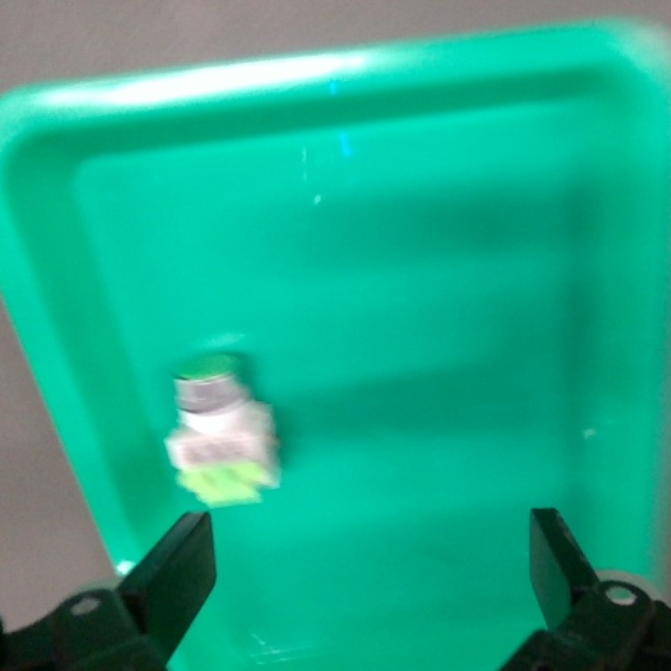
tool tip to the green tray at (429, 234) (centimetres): 13.1
